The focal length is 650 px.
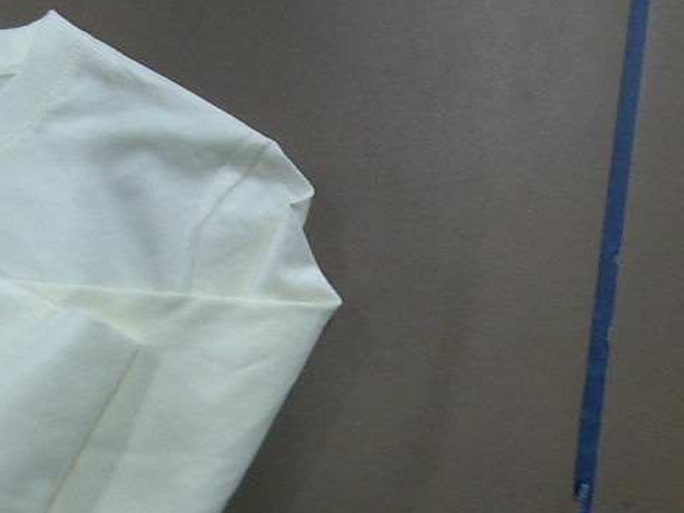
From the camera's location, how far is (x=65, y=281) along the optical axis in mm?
314

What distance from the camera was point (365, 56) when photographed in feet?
1.107

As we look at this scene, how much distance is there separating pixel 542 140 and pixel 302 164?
0.123 m

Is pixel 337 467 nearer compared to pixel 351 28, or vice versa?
pixel 337 467

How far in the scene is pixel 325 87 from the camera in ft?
1.097

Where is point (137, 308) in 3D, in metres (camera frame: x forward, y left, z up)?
(0.313, 0.099, -0.025)

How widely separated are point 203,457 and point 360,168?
6.30 inches

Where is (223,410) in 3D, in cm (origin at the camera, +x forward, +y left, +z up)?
(30.6, 5.6, -7.3)

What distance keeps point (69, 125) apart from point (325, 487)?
0.220 m

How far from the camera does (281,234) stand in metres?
0.315

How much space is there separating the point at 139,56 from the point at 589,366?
276 mm

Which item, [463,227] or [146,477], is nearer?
[146,477]

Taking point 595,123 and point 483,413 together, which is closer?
point 483,413

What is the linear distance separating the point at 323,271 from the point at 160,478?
0.124m

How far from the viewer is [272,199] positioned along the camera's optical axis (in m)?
0.321

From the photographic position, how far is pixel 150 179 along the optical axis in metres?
0.323

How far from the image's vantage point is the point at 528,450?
311 mm

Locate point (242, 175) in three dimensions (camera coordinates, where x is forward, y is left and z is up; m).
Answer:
(0.324, 0.050, 0.041)

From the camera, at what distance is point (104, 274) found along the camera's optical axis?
0.315 metres

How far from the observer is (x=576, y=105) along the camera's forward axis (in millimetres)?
337

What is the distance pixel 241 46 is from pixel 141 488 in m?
0.224
